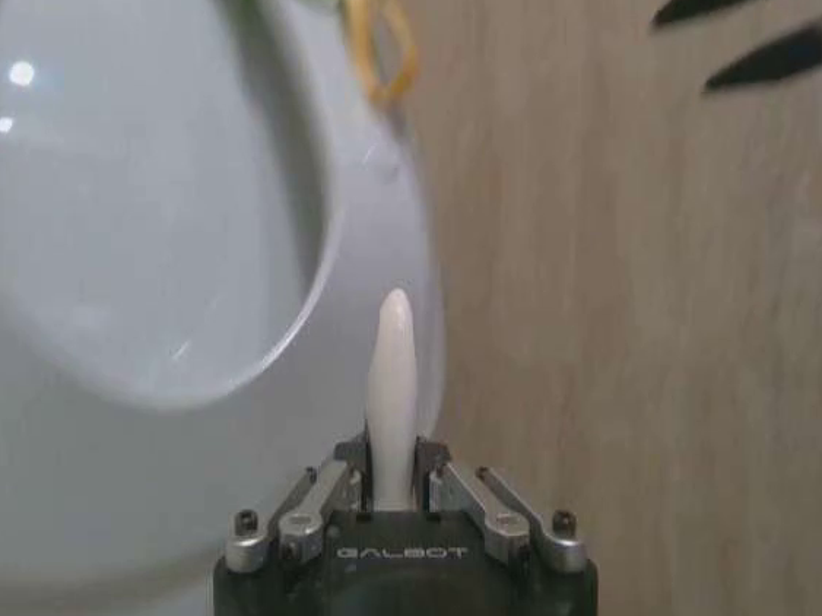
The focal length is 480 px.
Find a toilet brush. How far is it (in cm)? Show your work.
Position in the image: (392, 375)
Endpoints: (367, 399), (416, 399)
Apparent size = 416 - 367 = 49 px
Real size ~ 1.9 cm
Distance = focal length * real size / apparent size = 480 * 1.9 / 49 = 18.6 cm
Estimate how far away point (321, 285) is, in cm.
28.1
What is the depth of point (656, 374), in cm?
50.0
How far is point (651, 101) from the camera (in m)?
0.509
